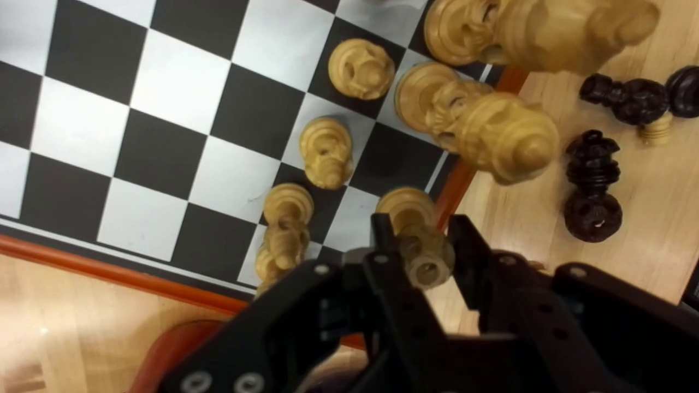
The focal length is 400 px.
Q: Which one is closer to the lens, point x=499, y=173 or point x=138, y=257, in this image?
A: Point x=499, y=173.
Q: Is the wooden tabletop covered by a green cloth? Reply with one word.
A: No
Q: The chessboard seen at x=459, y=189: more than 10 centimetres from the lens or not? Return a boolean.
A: True
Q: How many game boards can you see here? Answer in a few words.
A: Just one board
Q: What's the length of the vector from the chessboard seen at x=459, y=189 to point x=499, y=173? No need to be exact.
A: ~12 centimetres.
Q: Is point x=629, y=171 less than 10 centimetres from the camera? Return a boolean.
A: False
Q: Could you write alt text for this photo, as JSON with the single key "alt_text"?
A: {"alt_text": "A black gripper reaches over light-coloured chess pieces on a black and white board, with dark pieces lying beside it on a wooden surface."}
